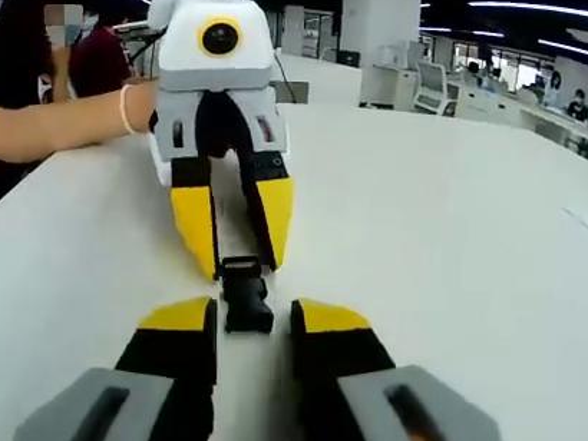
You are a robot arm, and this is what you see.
the depth at the point at (354,76), in m? A rough figure will do. Digits only.
1.9

In this image, is the point at (419,57) over 5 meters away from the camera? Yes or no?
no

How long would a straight line from the point at (403,46) to the point at (472,307) be, in m? A rough figure will do. Digits only.
4.3

The point at (2,212) is how far from the point at (419,57), in m? A rough figure will do. Digits only.
4.4

Of the point at (472,307) and the point at (403,46), which is a longer way from the camera?
point at (403,46)

The point at (488,45) and the point at (354,76): distance, in m? A rough figure will do. Digits only.
4.3

please estimate depth for the point at (488,45)
[m] A rough figure will do. Digits only.
4.0

